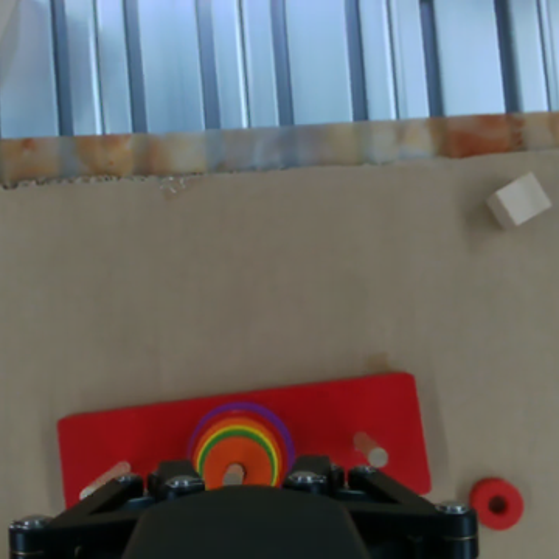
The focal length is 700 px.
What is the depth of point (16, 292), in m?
0.371
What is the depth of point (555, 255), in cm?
36.2
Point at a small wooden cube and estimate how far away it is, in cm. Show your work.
Position in the image: (519, 201)
Endpoints: (508, 184), (529, 219)
Span in pixels = √((529 - 508)² + (219 - 184)²) = 41 px
Physical span ≈ 2.0 cm
Depth = focal length × physical span / span in pixels = 700 × 2.0 / 41 = 34.1 cm
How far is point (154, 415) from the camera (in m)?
0.350
